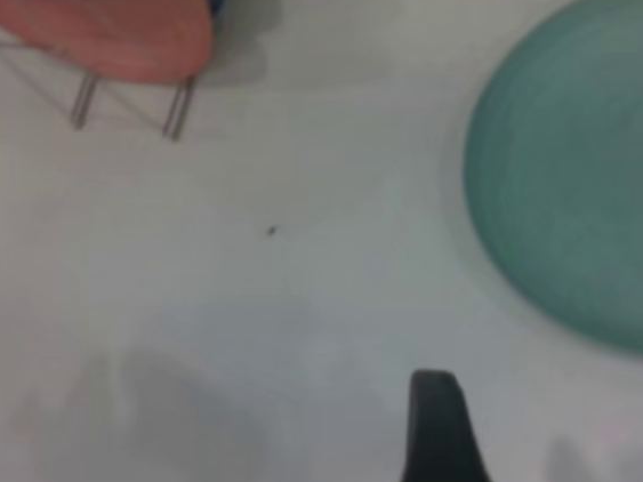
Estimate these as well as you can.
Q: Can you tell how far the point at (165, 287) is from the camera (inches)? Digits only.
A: 17.3
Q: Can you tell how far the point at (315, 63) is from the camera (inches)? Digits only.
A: 18.1
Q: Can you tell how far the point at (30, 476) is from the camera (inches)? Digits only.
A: 16.7
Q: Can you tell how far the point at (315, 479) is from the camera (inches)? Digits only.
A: 14.5
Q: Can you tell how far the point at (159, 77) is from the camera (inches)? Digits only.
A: 18.7
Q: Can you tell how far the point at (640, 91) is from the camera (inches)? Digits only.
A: 14.8
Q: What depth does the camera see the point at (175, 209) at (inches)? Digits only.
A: 18.0
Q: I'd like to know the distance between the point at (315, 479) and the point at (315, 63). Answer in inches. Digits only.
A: 10.2
